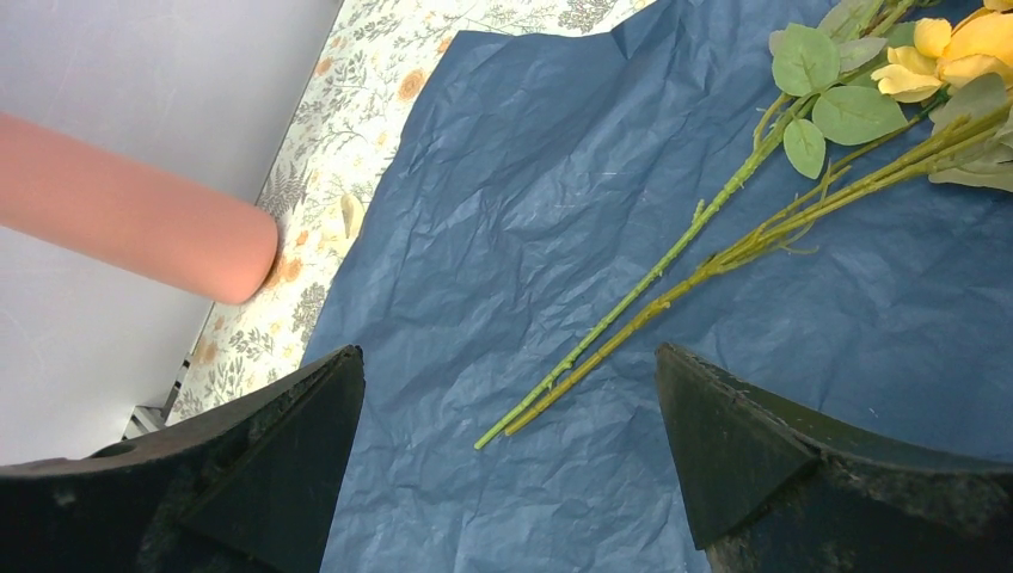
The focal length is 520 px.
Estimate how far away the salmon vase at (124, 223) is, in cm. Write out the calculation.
True size ≈ 10.5 cm
Edges: (111, 263), (146, 164)
Size in pixels = sqrt((146 - 111)^2 + (263 - 164)^2) = 105 px
Distance from the camera = focal length * true size / size in pixels = 520 * 10.5 / 105 = 52.0 cm
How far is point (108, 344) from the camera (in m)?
0.67
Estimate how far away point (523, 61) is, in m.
0.44
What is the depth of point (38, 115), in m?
0.58
